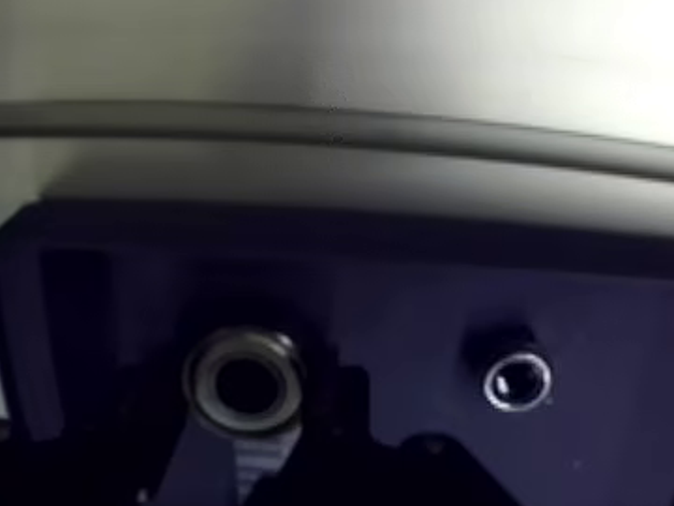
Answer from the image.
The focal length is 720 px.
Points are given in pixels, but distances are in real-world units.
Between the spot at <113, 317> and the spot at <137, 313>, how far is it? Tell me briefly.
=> About 7 mm apart.
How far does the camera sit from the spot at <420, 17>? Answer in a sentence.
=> It's about 160 mm away.
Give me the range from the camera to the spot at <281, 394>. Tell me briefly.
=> Approximately 174 mm.
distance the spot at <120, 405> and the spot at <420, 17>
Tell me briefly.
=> roughly 109 mm
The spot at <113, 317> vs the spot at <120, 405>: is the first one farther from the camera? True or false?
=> True.
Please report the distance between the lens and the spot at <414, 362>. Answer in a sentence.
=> The depth is 188 mm.
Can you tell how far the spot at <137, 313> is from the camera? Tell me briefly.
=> Roughly 186 mm from the viewpoint.
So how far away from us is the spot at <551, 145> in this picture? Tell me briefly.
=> 174 mm, roughly.
